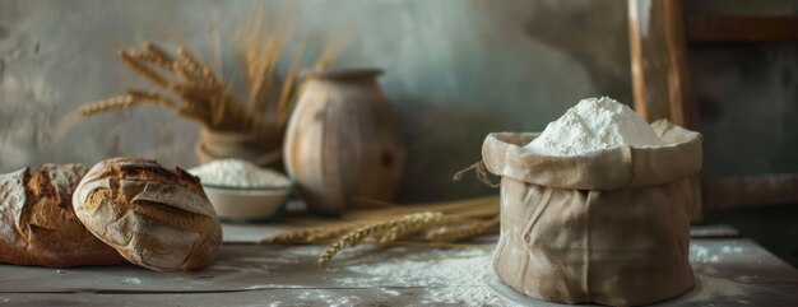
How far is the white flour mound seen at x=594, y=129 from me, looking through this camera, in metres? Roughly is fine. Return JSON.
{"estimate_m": 1.52}
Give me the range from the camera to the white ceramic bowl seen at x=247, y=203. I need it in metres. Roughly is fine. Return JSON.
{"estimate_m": 1.94}
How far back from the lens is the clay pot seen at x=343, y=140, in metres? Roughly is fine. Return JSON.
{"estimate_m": 1.99}
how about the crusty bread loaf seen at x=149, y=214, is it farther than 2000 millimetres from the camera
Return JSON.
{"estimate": false}
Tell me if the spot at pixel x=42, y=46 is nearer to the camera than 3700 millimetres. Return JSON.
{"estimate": true}
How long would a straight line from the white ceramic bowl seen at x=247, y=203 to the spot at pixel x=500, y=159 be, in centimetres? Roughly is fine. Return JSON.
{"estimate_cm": 53}
